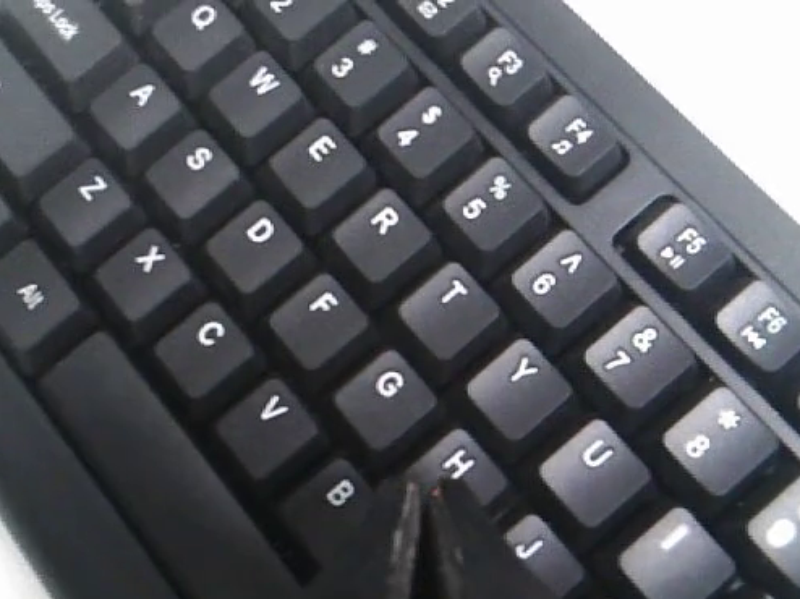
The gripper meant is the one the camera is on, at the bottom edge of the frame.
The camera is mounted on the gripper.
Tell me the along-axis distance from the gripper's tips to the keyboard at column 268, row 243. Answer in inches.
1.8 in
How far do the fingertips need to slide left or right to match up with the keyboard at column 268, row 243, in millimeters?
28 mm left
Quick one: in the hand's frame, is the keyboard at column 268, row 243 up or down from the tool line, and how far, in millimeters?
41 mm up
